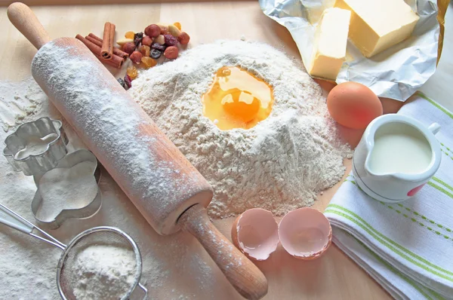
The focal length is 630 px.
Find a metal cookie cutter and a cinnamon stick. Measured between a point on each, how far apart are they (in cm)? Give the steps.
Metal cookie cutter: pixel (69, 212), depth: about 56.7 cm
Cinnamon stick: pixel (97, 53), depth: about 69.2 cm
Offset in the image plane: about 16.2 cm
Depth offset = 69.2 - 56.7 = 12.5 cm
Total distance = sqrt(offset in the image plane^2 + depth offset^2) = sqrt(16.2^2 + 12.5^2) = 20.5 cm
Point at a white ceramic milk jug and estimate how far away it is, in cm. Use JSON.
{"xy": [395, 157], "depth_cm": 56.7}
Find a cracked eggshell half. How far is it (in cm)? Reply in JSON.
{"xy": [256, 234], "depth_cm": 56.7}
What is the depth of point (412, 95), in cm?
66.8
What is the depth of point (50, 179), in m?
0.593
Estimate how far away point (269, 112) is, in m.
0.614
